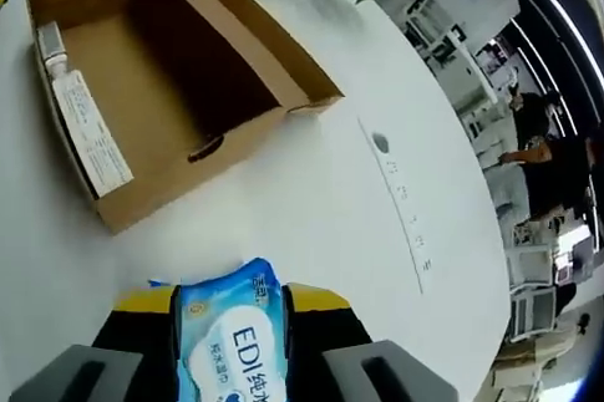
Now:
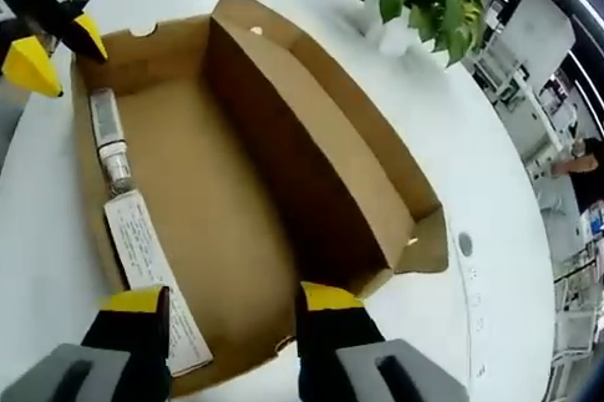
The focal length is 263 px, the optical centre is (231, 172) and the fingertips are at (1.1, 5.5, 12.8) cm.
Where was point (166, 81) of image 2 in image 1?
[99, 14]
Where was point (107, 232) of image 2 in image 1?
[54, 99]
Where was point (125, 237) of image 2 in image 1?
[67, 100]
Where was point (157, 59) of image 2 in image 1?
out of view
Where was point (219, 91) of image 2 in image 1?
[145, 20]
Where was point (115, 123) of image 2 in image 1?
[58, 42]
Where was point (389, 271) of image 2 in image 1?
[281, 109]
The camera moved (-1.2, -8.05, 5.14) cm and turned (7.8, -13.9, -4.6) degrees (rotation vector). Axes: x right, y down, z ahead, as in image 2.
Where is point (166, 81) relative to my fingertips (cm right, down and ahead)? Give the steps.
Match in image 1: (99, 14)
Lens distortion: too large to triangulate
Estimated depth ≈ 29.8 cm
Right of the camera ≈ -7.9 cm
Down from the camera ≈ -11.0 cm
Offset = (right, down, depth) - fingertips = (-7.9, -11.0, 29.8) - (1.1, 5.5, 12.8) = (-9.0, -16.5, 17.0) cm
Is that point where the fingertips would close? no
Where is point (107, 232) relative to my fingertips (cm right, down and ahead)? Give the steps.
Match in image 1: (54, 99)
Lens distortion: too large to triangulate
Estimated depth ≈ 15.0 cm
Right of the camera ≈ -7.8 cm
Down from the camera ≈ 3.8 cm
Offset = (right, down, depth) - fingertips = (-7.8, 3.8, 15.0) - (1.1, 5.5, 12.8) = (-8.9, -1.7, 2.2) cm
Is that point where the fingertips would close? no
